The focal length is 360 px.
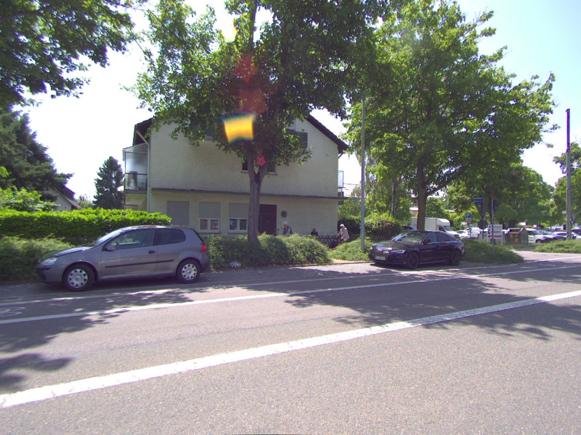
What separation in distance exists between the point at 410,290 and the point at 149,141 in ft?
53.1

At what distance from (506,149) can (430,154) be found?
3.65 meters

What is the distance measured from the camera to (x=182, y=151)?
788 inches

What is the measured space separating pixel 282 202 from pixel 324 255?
335 inches

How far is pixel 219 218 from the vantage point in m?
20.9

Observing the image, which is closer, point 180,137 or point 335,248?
point 335,248

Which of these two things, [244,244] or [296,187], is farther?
[296,187]

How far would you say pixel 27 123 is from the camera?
40005mm

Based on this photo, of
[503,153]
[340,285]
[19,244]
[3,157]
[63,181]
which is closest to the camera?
[340,285]

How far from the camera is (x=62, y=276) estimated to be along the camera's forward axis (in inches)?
308

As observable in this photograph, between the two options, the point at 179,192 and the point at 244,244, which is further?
the point at 179,192

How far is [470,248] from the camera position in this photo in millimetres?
19277

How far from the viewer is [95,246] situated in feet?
26.7

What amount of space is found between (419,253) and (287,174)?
1072 centimetres

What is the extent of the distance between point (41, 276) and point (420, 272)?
10834 mm

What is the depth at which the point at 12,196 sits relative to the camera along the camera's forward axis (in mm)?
17348

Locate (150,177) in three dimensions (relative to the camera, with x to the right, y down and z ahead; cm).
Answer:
(-774, -210, 1926)

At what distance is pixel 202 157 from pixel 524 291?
55.0ft

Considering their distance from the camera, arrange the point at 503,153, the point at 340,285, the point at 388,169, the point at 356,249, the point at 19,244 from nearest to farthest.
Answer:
the point at 340,285
the point at 19,244
the point at 356,249
the point at 503,153
the point at 388,169

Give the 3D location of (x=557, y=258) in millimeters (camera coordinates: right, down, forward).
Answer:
(13413, 1978, 18765)

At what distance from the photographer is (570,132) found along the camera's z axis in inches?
1296

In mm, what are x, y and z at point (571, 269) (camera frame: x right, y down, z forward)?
(9869, 1755, 13181)

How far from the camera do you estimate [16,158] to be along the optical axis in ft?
110
